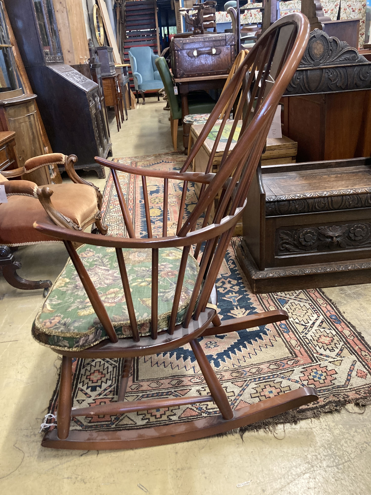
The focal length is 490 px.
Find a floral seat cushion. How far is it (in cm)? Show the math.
Pixel: (105, 276)
Edge pixels: (32, 328), (197, 264)
Size in the image = sqrt((197 - 32)^2 + (328 - 264)^2) = 177 px
True size: about 42.2 cm
Distance from the camera = focal length * true size / size in the image = 490 * 42.2 / 177 = 116.8 cm
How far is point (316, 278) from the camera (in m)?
1.771
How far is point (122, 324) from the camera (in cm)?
108.5
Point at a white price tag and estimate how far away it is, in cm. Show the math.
Pixel: (276, 125)
Edge pixels: (273, 137), (279, 105)
Size in the image = sqrt((279 - 273)^2 + (137 - 105)^2) = 33 px
True size: about 15.0 cm
Distance from the camera = focal length * true size / size in the image = 490 * 15.0 / 33 = 222.7 cm
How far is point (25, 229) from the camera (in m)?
1.820
